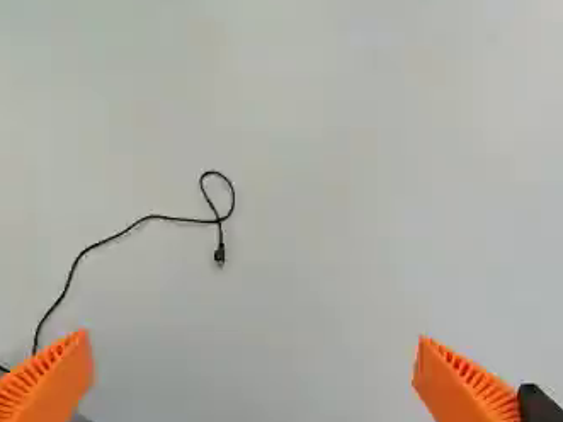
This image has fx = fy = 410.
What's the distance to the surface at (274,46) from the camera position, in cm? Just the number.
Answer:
144.3
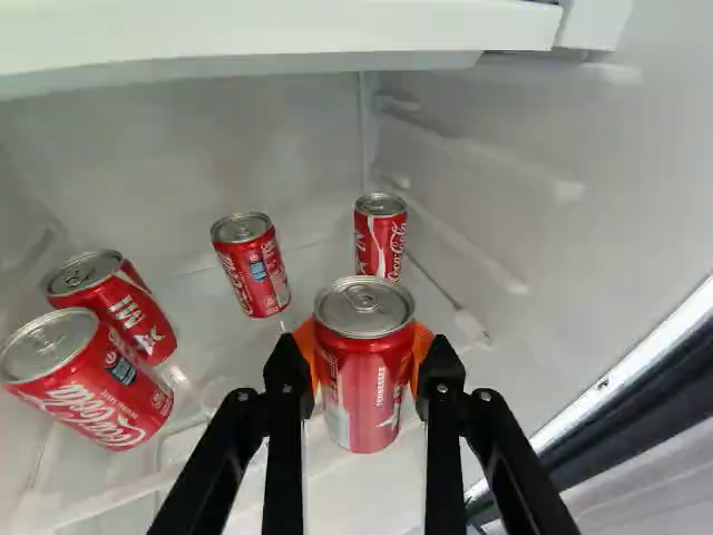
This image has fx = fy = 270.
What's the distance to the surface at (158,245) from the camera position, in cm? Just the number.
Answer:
35.4
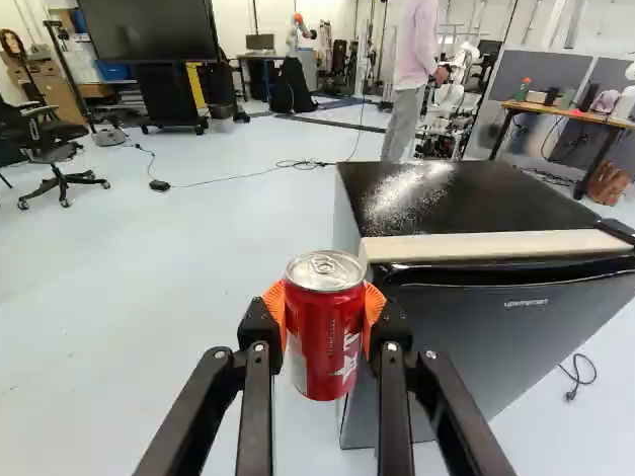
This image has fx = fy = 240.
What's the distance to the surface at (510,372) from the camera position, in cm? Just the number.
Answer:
48.4
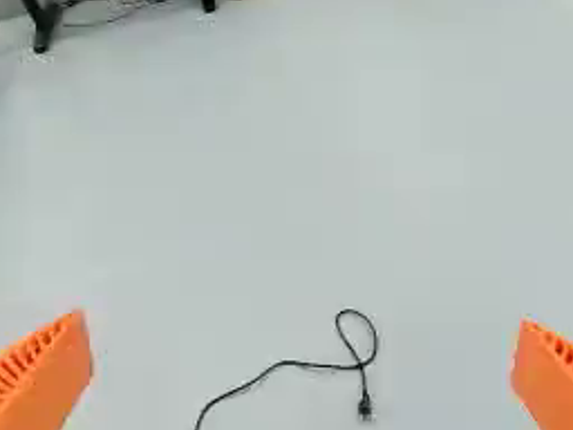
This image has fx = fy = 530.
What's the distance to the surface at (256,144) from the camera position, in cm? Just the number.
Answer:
196.0
